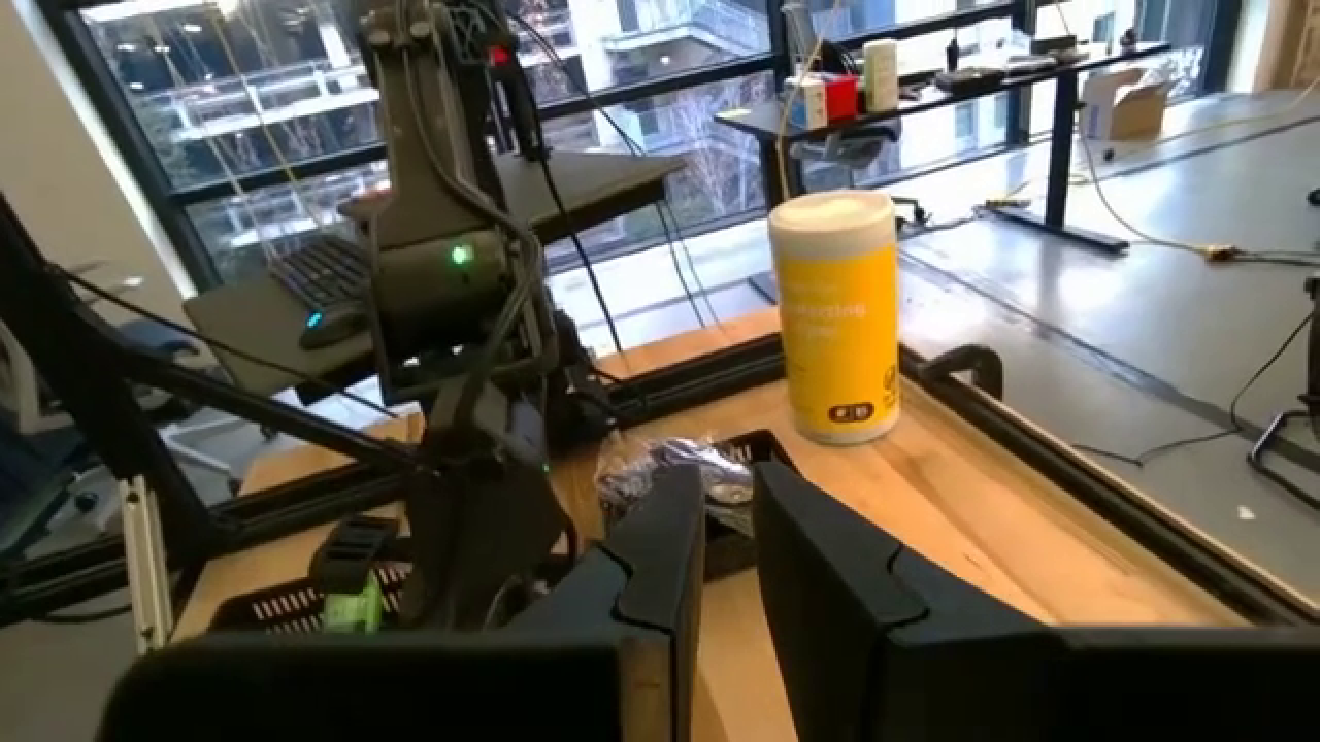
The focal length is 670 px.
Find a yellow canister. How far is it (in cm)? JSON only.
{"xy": [832, 227], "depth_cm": 53.2}
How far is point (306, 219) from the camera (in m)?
3.390
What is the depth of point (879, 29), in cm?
355.4
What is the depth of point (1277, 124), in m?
3.745
